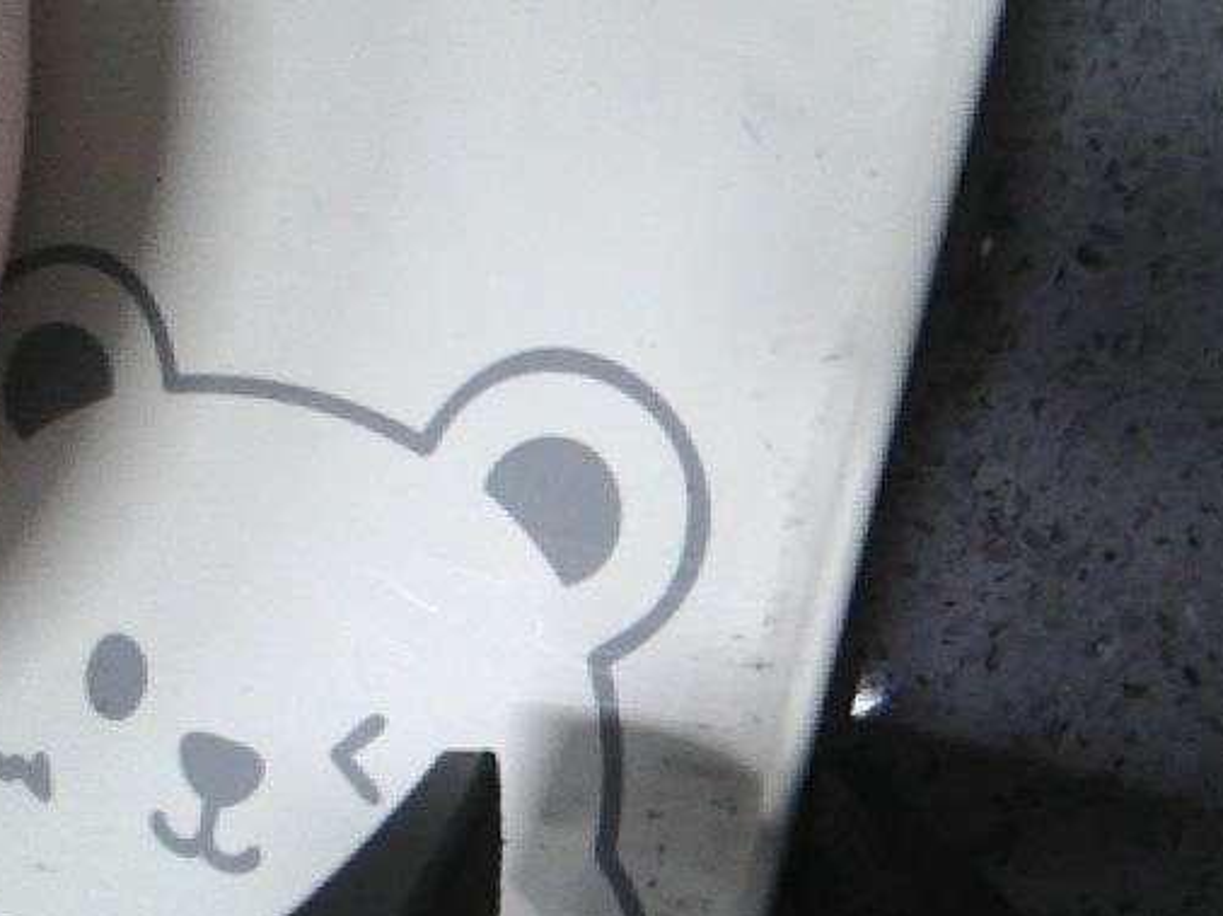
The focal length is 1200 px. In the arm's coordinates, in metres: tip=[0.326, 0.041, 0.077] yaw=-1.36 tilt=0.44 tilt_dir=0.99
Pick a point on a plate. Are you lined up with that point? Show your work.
Plate: pixel (431, 404)
Where the gripper would land: (687, 822)
Gap right in the picture ≈ -0.032 m
Gap up in the picture ≈ 0.045 m
Picture right, in the arm's axes = (cos(yaw), sin(yaw)) = (cos(-1.36), sin(-1.36)) = (0.209, -0.978)
Picture up, in the arm's axes = (-sin(yaw), cos(yaw)) = (0.978, 0.209)
Move = gap right × picture right + gap up × picture up = -0.032 × (0.209, -0.978) + 0.045 × (0.978, 0.209) = (0.037, 0.041) m
Target = tip + move = (0.326, 0.041) + (0.037, 0.041) = (0.363, 0.082) m
Length of the move = √(0.037² + 0.041²) = 0.055 m
Lined up (within 0.02 m)? 0.055 ≥ 0.02, so no
